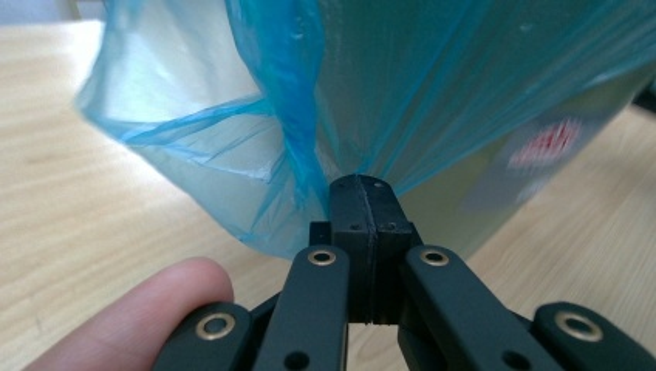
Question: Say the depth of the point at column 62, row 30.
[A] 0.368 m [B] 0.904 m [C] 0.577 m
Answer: A

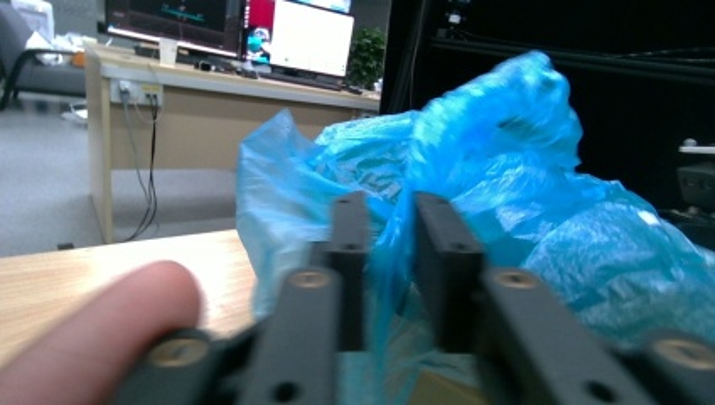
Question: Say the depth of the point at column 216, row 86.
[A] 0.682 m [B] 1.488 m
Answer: B

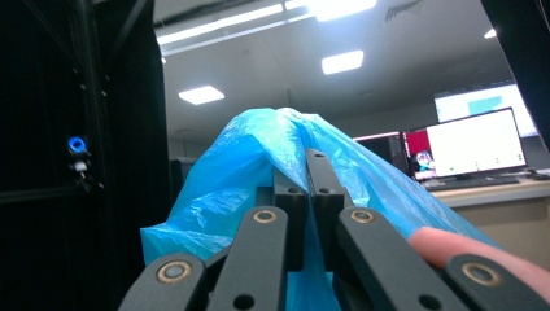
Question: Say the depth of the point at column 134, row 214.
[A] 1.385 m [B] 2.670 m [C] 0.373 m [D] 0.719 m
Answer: A

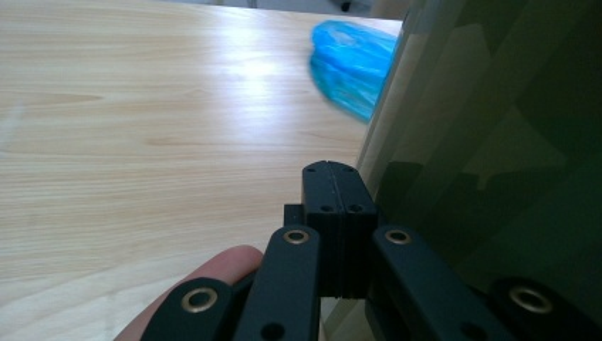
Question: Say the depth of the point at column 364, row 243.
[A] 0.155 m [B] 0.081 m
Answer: B

